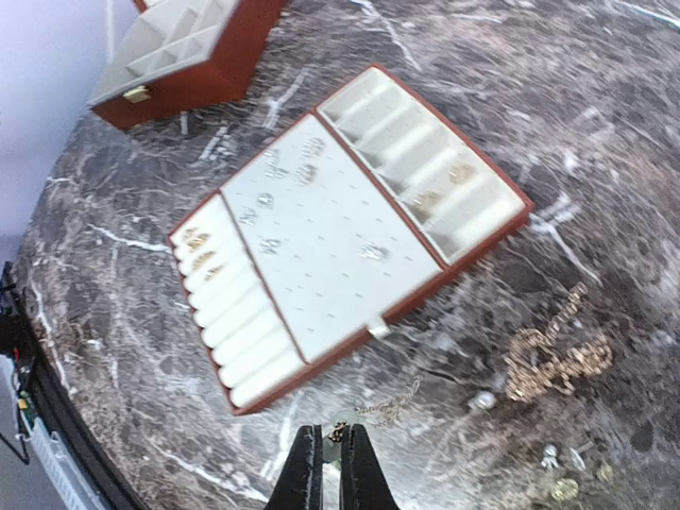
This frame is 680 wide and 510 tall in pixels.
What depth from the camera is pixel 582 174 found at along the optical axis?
0.597ft

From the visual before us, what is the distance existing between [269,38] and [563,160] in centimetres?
31.1

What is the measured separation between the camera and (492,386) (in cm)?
17.4

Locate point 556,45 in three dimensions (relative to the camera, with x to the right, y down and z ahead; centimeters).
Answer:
(17.4, -16.2, 21.0)

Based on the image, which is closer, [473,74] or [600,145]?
[600,145]

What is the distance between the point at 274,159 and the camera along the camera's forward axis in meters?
0.247

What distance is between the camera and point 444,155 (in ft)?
0.654

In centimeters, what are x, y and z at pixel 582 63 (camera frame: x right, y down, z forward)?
(18.7, -14.2, 19.7)

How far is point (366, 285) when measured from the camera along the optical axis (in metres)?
0.194

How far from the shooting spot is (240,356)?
21.6cm

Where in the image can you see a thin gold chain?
[395, 408]

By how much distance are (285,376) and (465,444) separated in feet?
0.357

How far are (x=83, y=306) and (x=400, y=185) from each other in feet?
1.174

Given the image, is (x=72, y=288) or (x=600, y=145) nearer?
(x=600, y=145)

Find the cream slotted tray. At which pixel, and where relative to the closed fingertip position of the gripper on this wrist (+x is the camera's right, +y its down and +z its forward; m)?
(340, 267), offset (0.006, -0.046, 0.110)

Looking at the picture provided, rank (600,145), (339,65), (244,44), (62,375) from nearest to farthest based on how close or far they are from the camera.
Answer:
(600,145), (339,65), (244,44), (62,375)

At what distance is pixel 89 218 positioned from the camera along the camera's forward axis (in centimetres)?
38.5

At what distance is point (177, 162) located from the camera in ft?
1.094

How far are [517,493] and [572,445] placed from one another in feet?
0.127
